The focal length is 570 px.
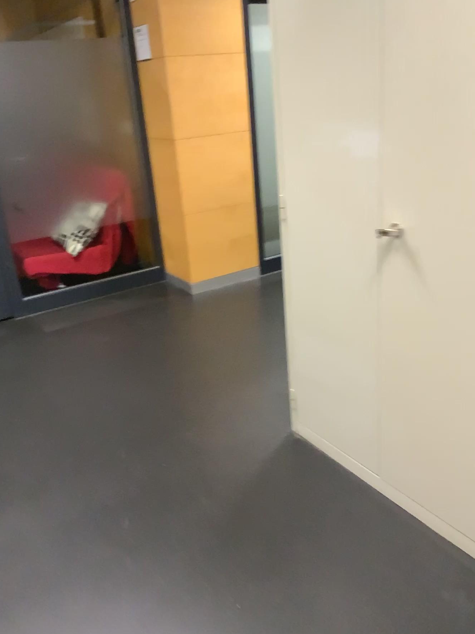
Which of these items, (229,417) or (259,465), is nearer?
(259,465)

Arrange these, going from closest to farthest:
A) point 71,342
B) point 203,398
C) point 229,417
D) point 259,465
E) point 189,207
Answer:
1. point 259,465
2. point 229,417
3. point 203,398
4. point 71,342
5. point 189,207

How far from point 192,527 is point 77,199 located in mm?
2752

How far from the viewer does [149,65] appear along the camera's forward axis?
3.70m

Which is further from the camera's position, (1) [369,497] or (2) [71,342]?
(2) [71,342]

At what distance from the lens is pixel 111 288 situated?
4237 millimetres

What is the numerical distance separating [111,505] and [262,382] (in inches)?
40.6

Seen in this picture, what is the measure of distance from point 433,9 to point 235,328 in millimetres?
2352

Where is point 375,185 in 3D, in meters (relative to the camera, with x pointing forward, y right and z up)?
(1.66, 0.40, 0.38)

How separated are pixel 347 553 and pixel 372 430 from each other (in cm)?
41

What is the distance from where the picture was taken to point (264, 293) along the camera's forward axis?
4054mm

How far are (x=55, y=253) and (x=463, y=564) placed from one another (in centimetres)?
329

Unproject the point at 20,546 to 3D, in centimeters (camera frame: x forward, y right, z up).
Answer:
(194, -72, -76)

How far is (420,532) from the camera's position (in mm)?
1837

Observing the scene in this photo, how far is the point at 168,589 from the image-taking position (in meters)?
1.73

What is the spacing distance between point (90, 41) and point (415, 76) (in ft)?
9.96

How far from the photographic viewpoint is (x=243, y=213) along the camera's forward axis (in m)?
4.25

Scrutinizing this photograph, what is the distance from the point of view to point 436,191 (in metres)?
1.48

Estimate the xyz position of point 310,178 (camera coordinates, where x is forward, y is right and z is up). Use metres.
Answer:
(1.89, 0.24, 0.46)

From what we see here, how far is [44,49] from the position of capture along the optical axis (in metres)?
3.62

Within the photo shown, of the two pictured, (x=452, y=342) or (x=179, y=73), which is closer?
(x=452, y=342)

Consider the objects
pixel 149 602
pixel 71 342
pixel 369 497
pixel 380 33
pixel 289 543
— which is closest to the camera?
pixel 380 33

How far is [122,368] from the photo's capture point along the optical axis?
10.2ft
